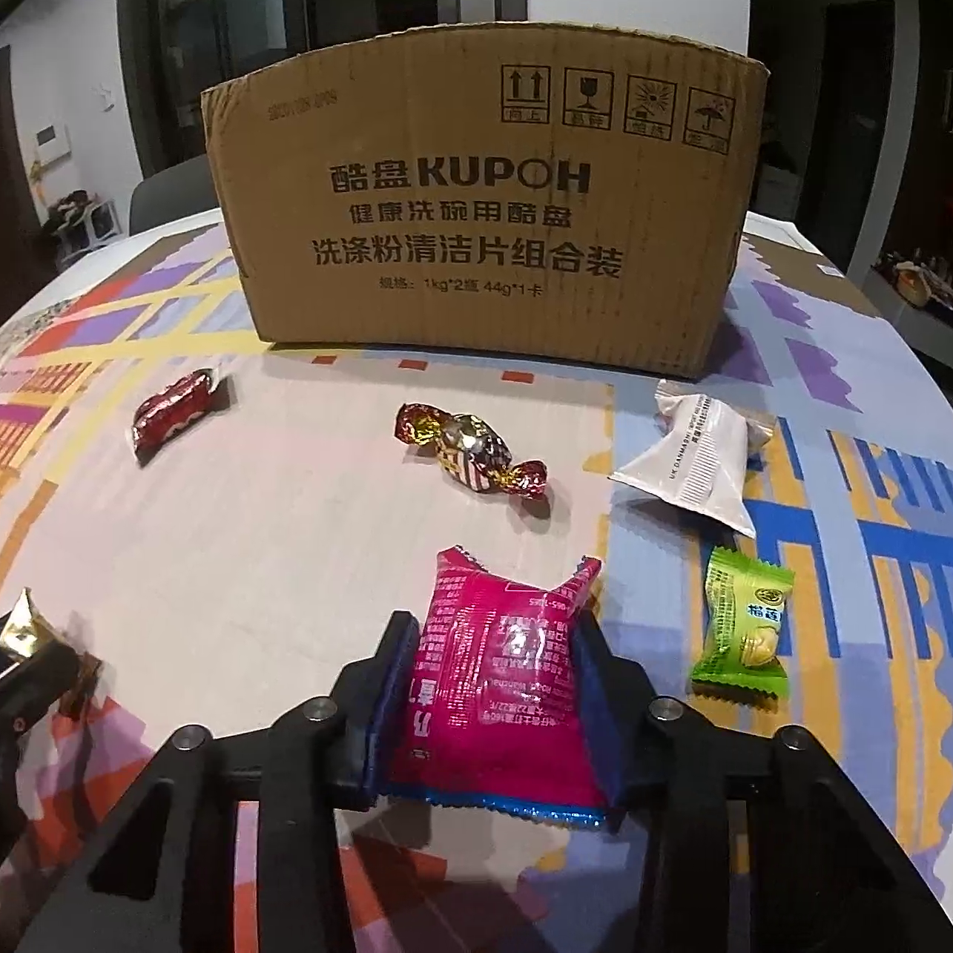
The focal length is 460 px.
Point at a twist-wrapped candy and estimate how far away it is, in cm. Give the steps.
Location: (469, 449)
Edges: (454, 476), (488, 425)
Size in pixels = sqrt((488 - 454)^2 + (476 - 425)^2) = 61 px
True size: about 2.1 cm
Depth = focal length * true size / size in pixels = 460 * 2.1 / 61 = 15.8 cm
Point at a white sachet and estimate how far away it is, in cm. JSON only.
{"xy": [696, 466], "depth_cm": 13.5}
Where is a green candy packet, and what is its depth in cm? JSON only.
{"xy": [745, 589], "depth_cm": 12.1}
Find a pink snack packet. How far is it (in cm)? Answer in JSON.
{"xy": [490, 720], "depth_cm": 9.3}
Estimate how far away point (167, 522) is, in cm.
15.4
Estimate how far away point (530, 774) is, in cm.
9.1
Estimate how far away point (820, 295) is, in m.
0.287
